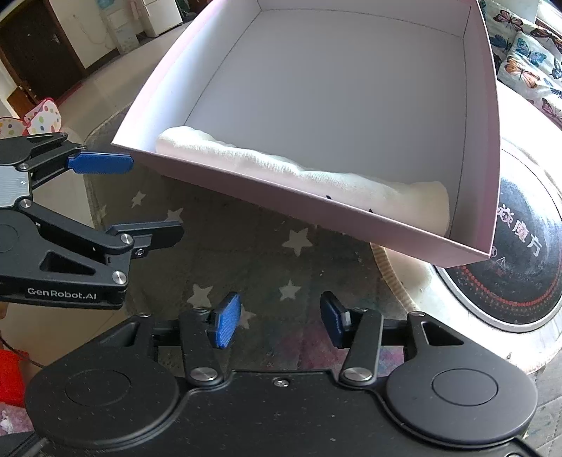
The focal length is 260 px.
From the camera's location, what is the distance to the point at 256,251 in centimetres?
23.0

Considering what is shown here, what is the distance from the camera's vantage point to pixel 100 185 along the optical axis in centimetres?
32.4

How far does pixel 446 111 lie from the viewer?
0.212m

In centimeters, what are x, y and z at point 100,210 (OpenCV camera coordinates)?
(-24.4, -2.8, 30.1)

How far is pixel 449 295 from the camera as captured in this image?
18.7 cm

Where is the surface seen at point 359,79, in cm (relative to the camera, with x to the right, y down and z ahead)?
(8.9, -16.8, 24.7)

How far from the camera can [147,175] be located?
303 millimetres

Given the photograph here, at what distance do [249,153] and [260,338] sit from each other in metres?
0.154

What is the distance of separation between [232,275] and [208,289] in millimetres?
25

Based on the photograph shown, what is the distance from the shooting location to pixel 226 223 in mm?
248

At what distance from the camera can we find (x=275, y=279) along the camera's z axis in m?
0.215

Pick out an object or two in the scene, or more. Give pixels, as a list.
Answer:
- round dark-faced appliance (519, 266)

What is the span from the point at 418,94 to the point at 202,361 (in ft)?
0.970

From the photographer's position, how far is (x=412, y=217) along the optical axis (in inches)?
6.23

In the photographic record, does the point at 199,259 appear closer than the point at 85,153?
No

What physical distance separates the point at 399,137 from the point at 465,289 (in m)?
0.154

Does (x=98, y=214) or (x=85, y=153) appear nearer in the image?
(x=85, y=153)
